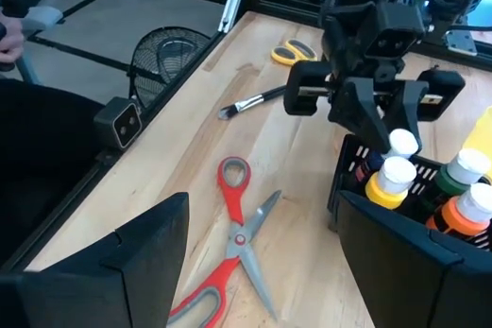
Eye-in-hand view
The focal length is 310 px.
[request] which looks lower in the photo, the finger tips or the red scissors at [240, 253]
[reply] The red scissors at [240, 253]
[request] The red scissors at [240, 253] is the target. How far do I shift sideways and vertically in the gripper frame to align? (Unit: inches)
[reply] Left: 0.4 in, then down: 5.4 in
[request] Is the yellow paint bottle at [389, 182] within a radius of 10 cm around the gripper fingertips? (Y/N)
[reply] N
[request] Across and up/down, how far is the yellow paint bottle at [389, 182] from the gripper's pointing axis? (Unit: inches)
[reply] Right: 4.5 in, then down: 2.2 in
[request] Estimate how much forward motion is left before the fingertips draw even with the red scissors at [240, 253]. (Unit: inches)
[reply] About 5.9 in
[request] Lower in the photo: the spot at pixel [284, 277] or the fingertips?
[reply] The spot at pixel [284, 277]
